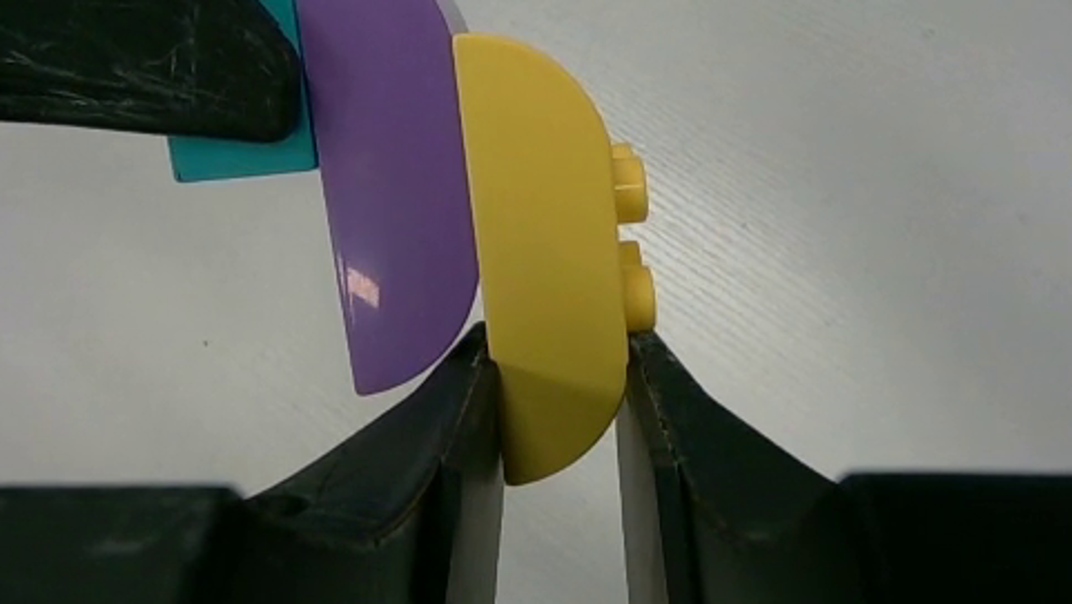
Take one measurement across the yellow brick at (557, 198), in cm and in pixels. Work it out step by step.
Real span ≈ 5.6 cm
Opposite edges: (542, 55), (586, 451)
Span in pixels = √((586 - 542)² + (451 - 55)²) = 398 px
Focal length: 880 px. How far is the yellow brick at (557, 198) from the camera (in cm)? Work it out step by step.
Depth = focal length · real span / span in pixels = 880 · 5.6 / 398 = 12.4 cm
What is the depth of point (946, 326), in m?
0.314
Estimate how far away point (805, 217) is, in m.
0.337
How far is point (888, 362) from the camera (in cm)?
31.3
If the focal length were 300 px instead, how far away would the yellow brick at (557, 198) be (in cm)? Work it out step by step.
Depth = focal length · real span / span in pixels = 300 · 5.6 / 398 = 4.2 cm
